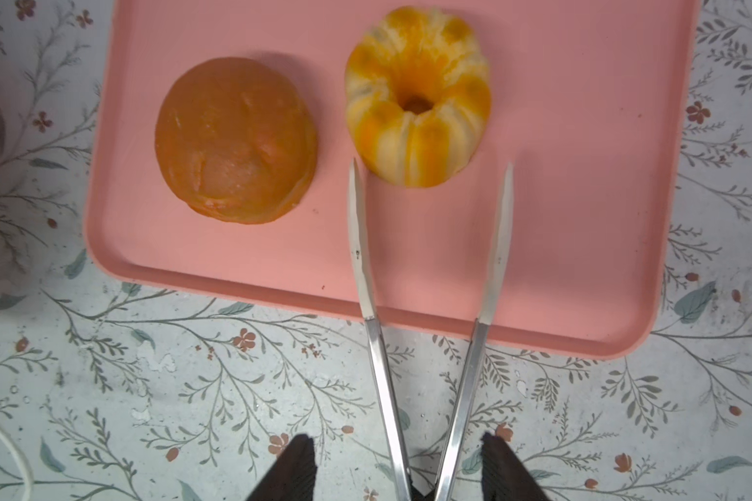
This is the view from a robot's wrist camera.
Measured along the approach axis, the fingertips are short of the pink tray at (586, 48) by 0.195 meters.
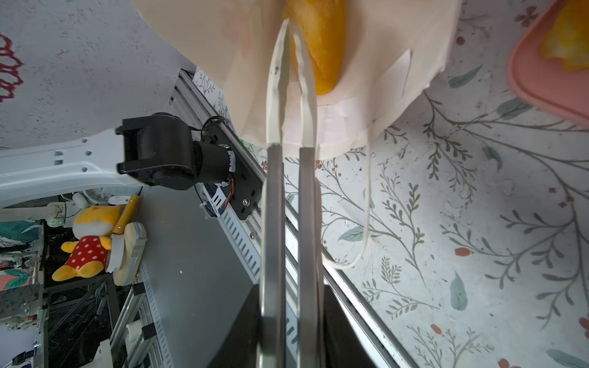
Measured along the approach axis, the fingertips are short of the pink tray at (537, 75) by 0.109 meters.
